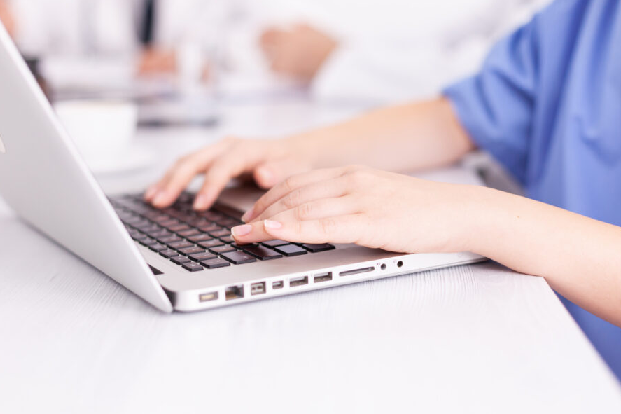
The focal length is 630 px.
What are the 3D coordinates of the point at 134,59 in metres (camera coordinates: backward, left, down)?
(-2.31, 0.65, -0.54)

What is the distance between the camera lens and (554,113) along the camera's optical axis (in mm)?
776

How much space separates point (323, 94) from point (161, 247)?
981 millimetres

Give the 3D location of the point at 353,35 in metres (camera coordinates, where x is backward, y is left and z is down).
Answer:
(-2.32, -0.16, -0.63)

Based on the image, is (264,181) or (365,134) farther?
(365,134)

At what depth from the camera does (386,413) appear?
269mm

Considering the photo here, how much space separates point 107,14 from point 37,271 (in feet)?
10.3

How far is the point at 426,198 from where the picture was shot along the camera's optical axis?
420 mm

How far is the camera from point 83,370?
12.0 inches

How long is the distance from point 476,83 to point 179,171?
17.1 inches

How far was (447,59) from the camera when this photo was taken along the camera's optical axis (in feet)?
4.37

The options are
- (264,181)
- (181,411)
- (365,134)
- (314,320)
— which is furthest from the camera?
(365,134)

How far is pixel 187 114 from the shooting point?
1189 mm

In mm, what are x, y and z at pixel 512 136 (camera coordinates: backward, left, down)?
(-827, -266, -93)

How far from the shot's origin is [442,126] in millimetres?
808

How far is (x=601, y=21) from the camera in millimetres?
710

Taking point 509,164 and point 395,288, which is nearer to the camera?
point 395,288

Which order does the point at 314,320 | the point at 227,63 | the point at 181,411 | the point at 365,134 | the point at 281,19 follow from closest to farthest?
the point at 181,411, the point at 314,320, the point at 365,134, the point at 227,63, the point at 281,19

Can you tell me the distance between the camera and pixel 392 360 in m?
0.31

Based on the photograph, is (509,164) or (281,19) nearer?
(509,164)

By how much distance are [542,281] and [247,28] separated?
2.27 meters

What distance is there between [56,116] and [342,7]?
10.3 feet

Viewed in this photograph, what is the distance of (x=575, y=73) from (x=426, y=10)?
7.55 ft
